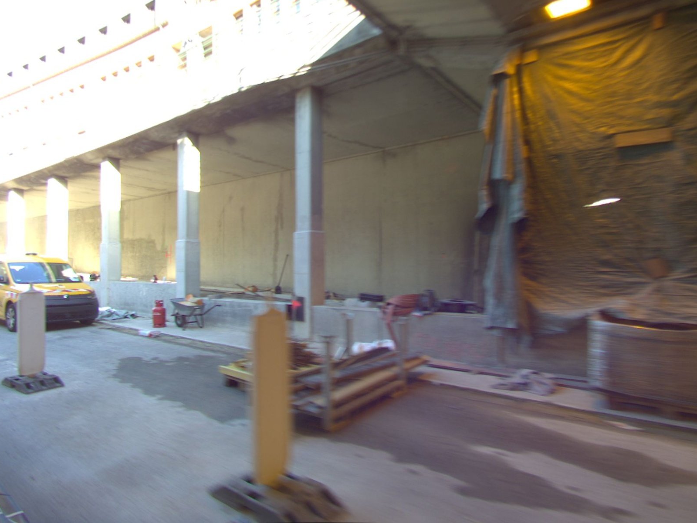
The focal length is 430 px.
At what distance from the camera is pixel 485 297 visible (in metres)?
11.0

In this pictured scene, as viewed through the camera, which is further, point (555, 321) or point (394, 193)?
point (394, 193)

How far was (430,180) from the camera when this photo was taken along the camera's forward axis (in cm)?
1195

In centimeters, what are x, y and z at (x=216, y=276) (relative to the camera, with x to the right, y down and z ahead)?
(-534, 56, 1726)

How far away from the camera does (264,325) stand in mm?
8937

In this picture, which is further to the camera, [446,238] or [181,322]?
[446,238]

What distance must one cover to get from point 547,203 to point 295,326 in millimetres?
4872

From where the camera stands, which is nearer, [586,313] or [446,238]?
[586,313]

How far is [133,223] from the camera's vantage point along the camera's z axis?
20.9 metres

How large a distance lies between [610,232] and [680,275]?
80cm

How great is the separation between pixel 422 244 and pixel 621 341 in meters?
7.14

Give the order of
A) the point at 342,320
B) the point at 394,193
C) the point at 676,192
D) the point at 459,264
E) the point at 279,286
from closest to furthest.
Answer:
the point at 676,192
the point at 342,320
the point at 459,264
the point at 394,193
the point at 279,286

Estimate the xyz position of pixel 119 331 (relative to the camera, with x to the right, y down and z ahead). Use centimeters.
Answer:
(-536, 159, 988)

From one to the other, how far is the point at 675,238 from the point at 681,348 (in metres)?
1.52

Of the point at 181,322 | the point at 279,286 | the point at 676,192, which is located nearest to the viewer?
the point at 676,192

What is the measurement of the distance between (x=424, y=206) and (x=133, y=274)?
615 inches

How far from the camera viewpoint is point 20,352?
7294 mm

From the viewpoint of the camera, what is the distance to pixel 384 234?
1285 cm

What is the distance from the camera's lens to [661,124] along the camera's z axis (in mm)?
5019

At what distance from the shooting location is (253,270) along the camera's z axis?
1608 centimetres

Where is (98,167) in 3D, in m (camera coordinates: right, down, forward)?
(-8.39, -3.07, 14.09)

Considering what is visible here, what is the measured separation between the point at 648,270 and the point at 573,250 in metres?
0.78

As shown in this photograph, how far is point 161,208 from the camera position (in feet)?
64.5
